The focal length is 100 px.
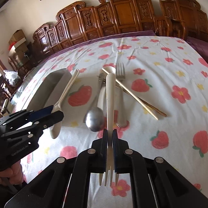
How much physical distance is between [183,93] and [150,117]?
113 mm

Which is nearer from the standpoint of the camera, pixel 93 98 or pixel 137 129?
pixel 137 129

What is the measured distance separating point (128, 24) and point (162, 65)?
1.004m

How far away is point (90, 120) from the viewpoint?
198 mm

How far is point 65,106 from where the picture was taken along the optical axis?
0.272 metres

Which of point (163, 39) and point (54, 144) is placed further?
point (163, 39)

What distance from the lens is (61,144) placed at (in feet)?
0.661

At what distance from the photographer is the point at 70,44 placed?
122.3 cm

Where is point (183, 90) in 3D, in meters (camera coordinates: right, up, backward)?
(0.194, 0.035, -0.184)

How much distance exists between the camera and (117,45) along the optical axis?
429mm

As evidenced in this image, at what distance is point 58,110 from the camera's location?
14.7 centimetres

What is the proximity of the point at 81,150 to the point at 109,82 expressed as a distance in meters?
0.143

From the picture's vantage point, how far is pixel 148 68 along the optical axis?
0.265 m

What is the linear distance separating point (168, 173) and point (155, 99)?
0.574 ft

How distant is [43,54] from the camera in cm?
143.8

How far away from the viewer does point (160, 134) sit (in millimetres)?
151

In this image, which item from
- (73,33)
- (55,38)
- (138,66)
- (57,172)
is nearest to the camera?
(57,172)

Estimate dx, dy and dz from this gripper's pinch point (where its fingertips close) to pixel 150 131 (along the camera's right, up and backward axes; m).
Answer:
(0.076, -0.009, -0.034)

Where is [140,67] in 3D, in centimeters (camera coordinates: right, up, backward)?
(11.1, 11.4, -27.7)

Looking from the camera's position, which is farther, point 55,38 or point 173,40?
point 55,38

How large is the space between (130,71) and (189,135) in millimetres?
232

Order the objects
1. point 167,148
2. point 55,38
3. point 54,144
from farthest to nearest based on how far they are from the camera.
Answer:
point 55,38 → point 54,144 → point 167,148

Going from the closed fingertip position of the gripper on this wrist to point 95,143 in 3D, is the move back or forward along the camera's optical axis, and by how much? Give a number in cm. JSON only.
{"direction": "back", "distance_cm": 3.5}

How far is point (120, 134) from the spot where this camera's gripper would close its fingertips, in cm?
5.7

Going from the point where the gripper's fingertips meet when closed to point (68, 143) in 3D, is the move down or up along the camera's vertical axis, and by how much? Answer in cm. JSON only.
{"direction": "down", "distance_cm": 4.6}

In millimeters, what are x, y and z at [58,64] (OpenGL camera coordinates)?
(-291, 250, -539)
